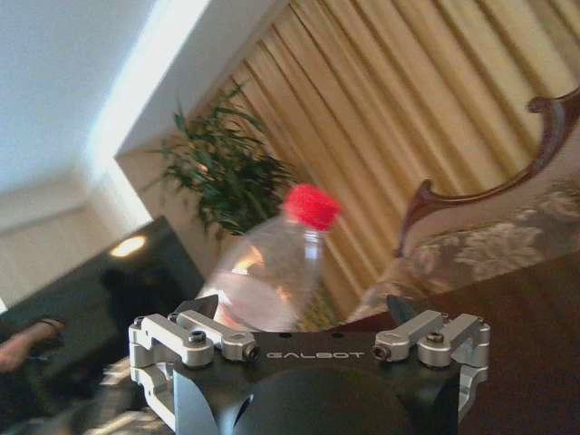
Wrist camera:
Is the spot at pixel <480, 137> more in the foreground than the bottle near <264, 282>?
Answer: no
Is the spot at pixel <269, 312> more in the foreground than the spot at pixel <432, 121>?
Answer: yes
Can you tell how far the spot at pixel <180, 120> is from the camera? Roughly is fine.
Answer: ~2.1 m
Where along the depth axis is the spot at pixel <95, 323>, counting from the camera? Roughly is fine.
Answer: ~2.4 m
Checking: how far is the spot at pixel <351, 105> from my camera right now? Roughly is fine.
Answer: ~2.4 m
Depth estimate for the spot at pixel <223, 140>, please. Roughly is fine.
Answer: ~2.3 m
Between the spot at pixel <351, 105> and the bottle near <264, 282>, what's the distance? Roughly is fine.
Answer: ~2.4 m
